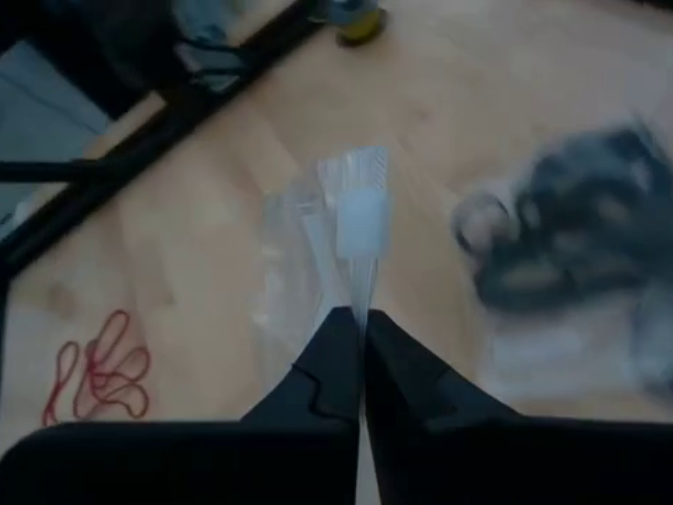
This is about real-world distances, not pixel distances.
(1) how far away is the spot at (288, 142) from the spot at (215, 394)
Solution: ~272 mm
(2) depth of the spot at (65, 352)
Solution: ~474 mm
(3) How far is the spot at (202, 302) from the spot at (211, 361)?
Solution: ~65 mm
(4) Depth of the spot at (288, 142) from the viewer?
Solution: ~492 mm
